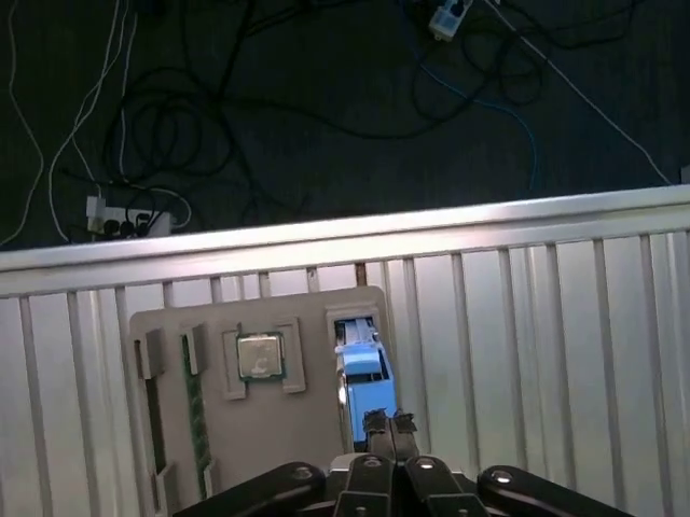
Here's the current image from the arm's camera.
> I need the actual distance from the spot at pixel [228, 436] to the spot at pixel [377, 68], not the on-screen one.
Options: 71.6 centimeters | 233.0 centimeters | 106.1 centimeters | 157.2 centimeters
106.1 centimeters
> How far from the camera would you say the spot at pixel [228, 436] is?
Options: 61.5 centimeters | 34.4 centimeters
34.4 centimeters
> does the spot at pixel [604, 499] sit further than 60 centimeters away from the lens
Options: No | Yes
No
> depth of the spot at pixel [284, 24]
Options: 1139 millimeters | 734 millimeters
1139 millimeters
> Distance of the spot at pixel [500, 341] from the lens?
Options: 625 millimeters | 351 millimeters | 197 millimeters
351 millimeters
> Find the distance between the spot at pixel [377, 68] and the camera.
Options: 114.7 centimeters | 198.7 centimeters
114.7 centimeters
